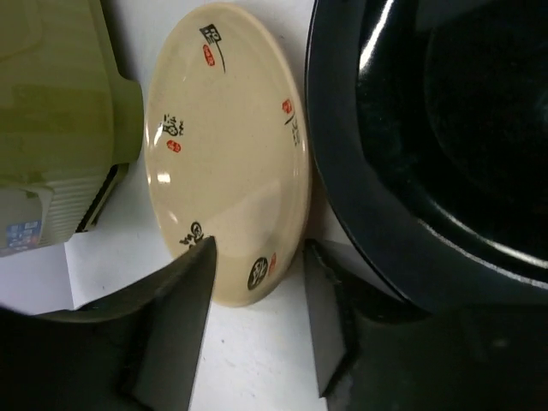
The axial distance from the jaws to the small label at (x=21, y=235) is 12 centimetres.
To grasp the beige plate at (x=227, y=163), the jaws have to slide left.
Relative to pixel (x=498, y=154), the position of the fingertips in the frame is lower.
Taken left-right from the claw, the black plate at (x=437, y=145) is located 5 centimetres right.
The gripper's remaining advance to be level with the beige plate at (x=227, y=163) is 6 centimetres.
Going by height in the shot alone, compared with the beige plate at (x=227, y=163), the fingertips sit lower.
